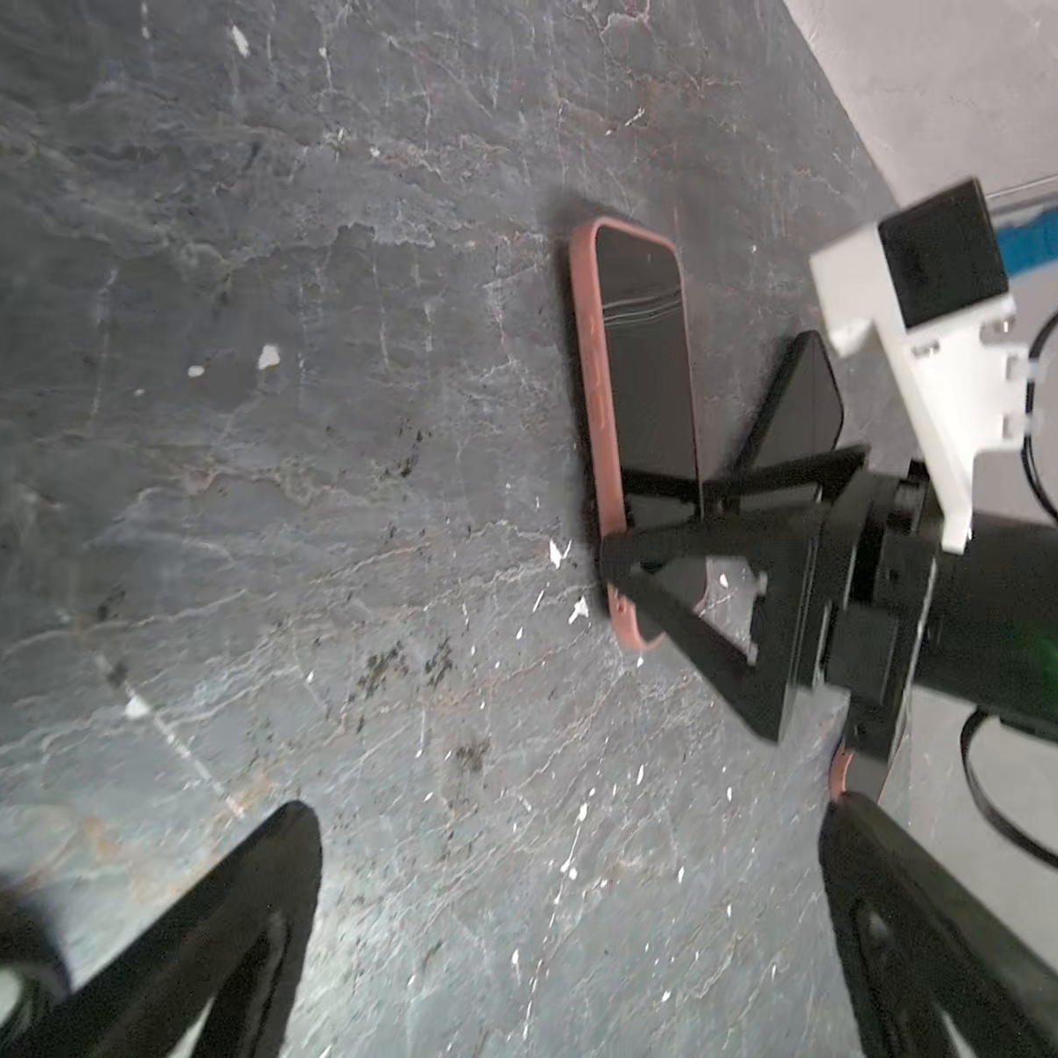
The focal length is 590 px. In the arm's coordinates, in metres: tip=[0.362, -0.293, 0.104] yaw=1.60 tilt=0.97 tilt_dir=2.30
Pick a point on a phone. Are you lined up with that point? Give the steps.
Phone: at (626, 273)
Spot straight below the gripper: (324, 735)
Offset right in the picture ≈ 0.105 m
Offset up in the picture ≈ 0.146 m
Picture right, in the arm's axes = (cos(yaw), sin(yaw)) = (cos(1.60), sin(1.60)) = (-0.029, 1.000)
Picture up, in the arm's axes = (-sin(yaw), cos(yaw)) = (-1.000, -0.029)
Move = offset right · picture right + offset up · picture up = 0.105 · (-0.029, 1.000) + 0.146 · (-1.000, -0.029) = (-0.149, 0.101) m
Target = tip + move = (0.362, -0.293) + (-0.149, 0.101) = (0.213, -0.192) m
Distance to move = √((-0.149)² + 0.101²) = 0.180 m
Lined up (within 0.02 m)? 0.180 ≥ 0.02, so no
